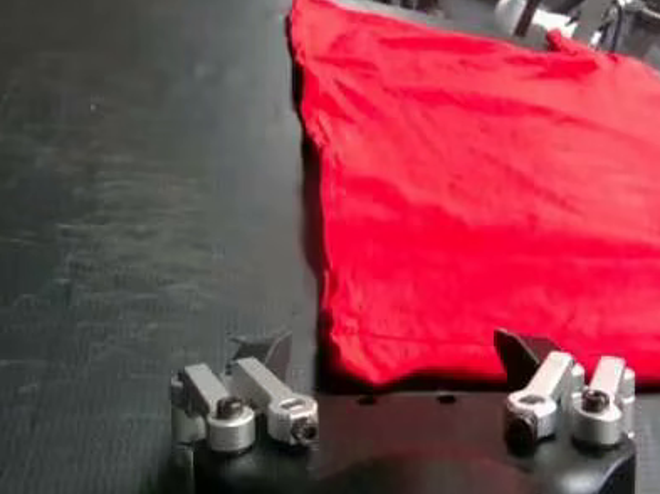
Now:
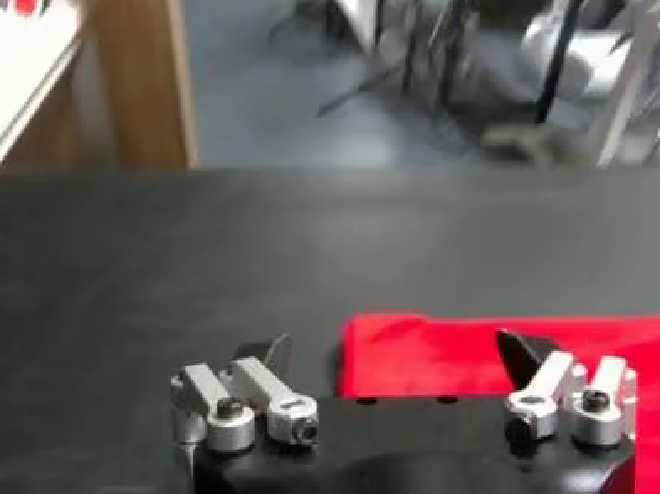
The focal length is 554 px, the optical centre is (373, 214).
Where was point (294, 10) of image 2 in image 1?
out of view
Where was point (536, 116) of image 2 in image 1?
hidden
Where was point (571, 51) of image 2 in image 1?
[539, 20]
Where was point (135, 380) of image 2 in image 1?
[141, 39]
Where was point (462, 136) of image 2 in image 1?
hidden
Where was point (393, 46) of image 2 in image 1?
out of view
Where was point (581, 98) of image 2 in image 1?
hidden
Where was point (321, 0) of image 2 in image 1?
out of view
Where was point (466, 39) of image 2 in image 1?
out of view
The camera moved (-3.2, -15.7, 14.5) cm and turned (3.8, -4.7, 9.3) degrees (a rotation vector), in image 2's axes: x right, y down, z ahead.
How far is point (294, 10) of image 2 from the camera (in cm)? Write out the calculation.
Match in image 1: out of view, so can't triangulate
Depth: about 335.7 cm
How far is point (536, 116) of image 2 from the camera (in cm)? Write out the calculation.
Match in image 1: hidden, so can't triangulate
Depth: about 248.9 cm
